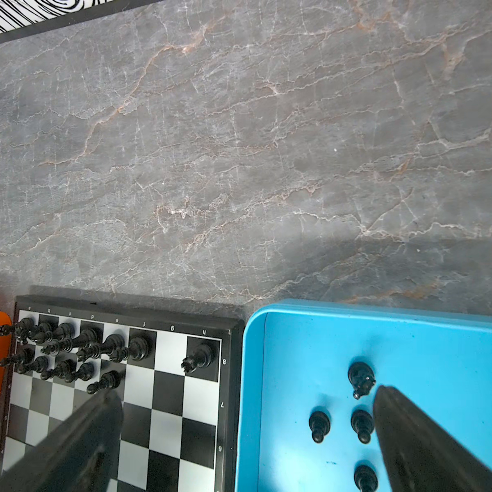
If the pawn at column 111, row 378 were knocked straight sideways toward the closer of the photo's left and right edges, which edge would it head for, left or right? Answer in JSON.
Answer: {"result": "left"}
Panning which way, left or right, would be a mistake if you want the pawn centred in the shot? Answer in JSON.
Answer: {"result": "right"}
